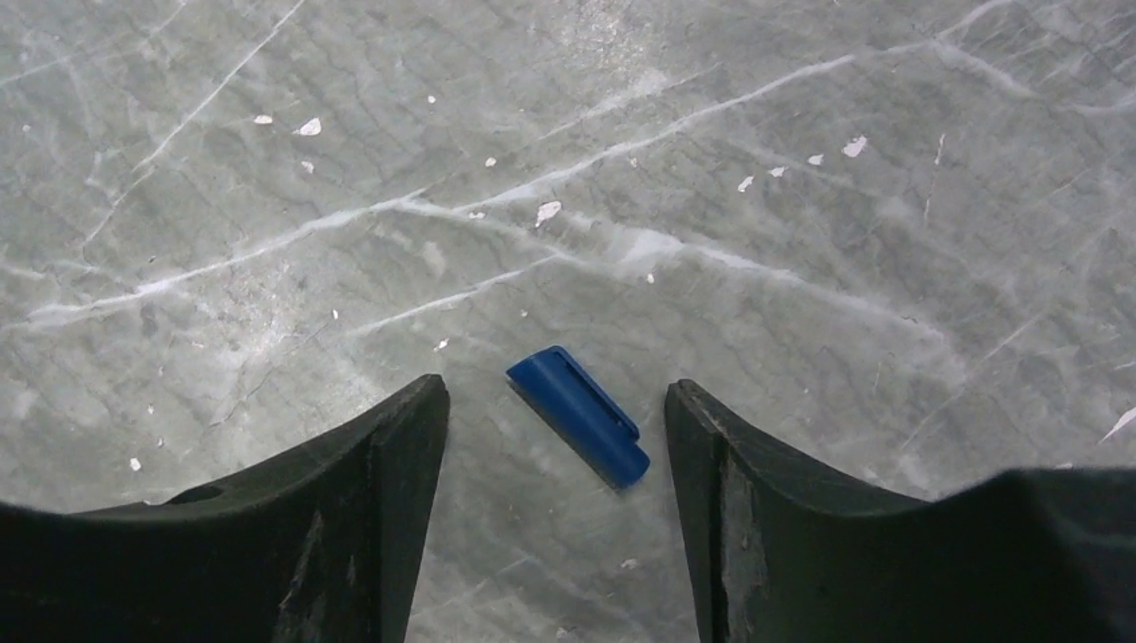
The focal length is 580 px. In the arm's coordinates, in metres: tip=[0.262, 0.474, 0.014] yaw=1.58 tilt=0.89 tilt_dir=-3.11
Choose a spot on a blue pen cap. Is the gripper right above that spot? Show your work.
Blue pen cap: pixel (557, 387)
Where the gripper would land: (556, 392)
Offset right in the picture ≈ 0.000 m
Offset up in the picture ≈ 0.002 m
Picture right, in the arm's axes = (cos(yaw), sin(yaw)) = (cos(1.58), sin(1.58)) = (-0.009, 1.000)
Picture up, in the arm's axes = (-sin(yaw), cos(yaw)) = (-1.000, -0.009)
Move = offset right · picture right + offset up · picture up = 0.000 · (-0.009, 1.000) + 0.002 · (-1.000, -0.009) = (-0.002, 0.000) m
New position = tip + move = (0.262, 0.474) + (-0.002, 0.000) = (0.260, 0.474) m
Distance to move = √((-0.002)² + 0.000²) = 0.002 m
Lined up (within 0.02 m)? 0.002 < 0.02, so yes
